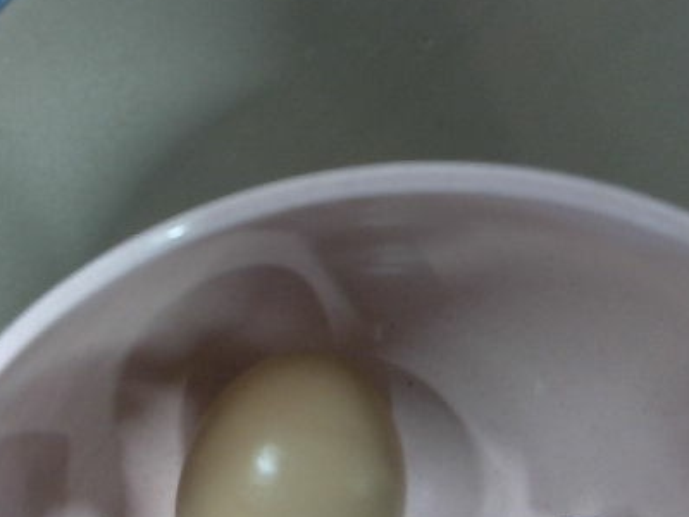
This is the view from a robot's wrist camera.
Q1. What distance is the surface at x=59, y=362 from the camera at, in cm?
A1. Approx. 13.3 cm

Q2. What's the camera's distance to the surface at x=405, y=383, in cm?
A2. Approx. 16.9 cm

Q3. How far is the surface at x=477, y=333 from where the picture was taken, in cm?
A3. Approx. 16.5 cm

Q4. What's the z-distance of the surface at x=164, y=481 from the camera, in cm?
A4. Approx. 16.1 cm

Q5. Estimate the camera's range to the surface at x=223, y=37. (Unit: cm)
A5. Approx. 15.6 cm

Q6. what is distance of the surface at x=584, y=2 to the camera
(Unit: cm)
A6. Approx. 16.2 cm

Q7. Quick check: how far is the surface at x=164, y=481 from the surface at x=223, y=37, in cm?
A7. Approx. 9.1 cm

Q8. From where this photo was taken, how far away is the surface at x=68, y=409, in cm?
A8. Approx. 13.9 cm

